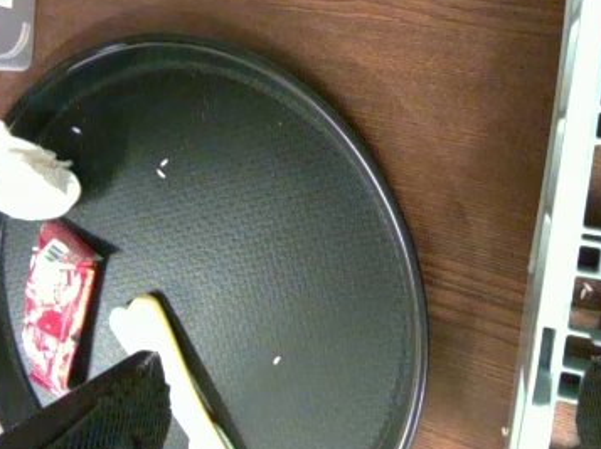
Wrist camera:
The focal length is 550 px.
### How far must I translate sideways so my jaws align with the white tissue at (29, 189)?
230 mm left.

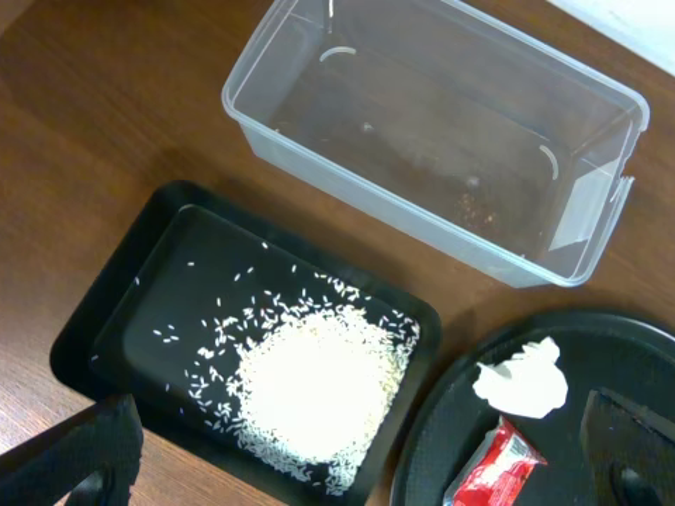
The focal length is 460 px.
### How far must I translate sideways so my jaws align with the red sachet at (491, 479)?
106 mm right.

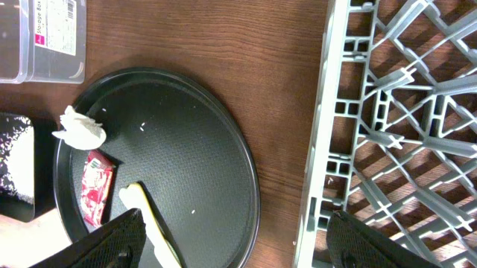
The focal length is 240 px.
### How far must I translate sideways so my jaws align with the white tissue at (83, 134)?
229 mm left.

